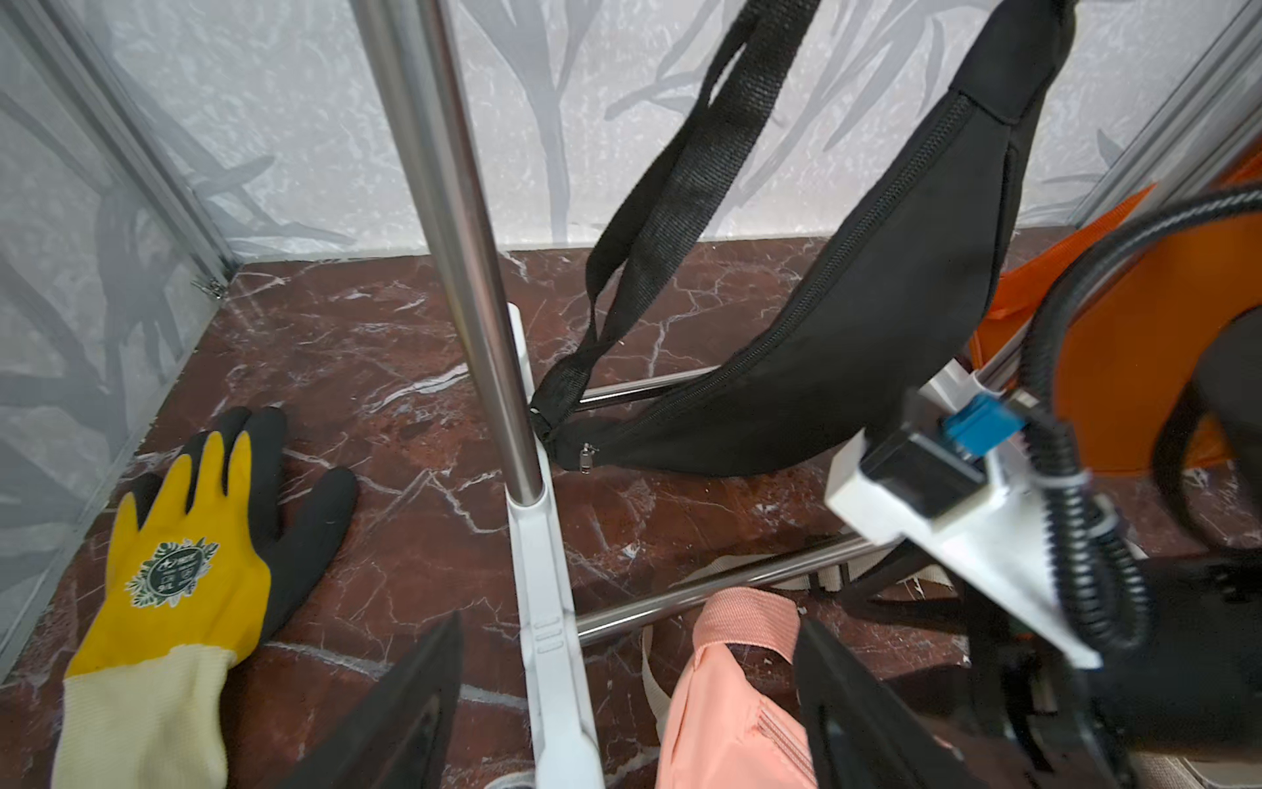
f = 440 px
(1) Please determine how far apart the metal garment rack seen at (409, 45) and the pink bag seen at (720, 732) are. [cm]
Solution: about 26.1 centimetres
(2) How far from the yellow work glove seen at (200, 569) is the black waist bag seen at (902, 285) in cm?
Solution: about 43.0 centimetres
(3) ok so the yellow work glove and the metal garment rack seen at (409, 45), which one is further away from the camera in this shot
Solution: the yellow work glove
